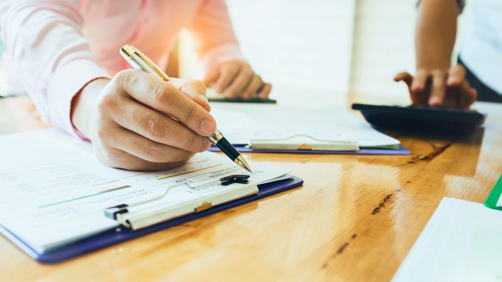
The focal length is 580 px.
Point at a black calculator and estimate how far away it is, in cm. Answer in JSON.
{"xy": [421, 118], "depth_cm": 70.6}
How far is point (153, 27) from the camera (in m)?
0.863
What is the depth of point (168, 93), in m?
0.450
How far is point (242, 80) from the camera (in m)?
0.886
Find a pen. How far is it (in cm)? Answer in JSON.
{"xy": [158, 72], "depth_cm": 49.1}
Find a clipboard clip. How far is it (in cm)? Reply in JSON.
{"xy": [204, 206], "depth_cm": 42.2}
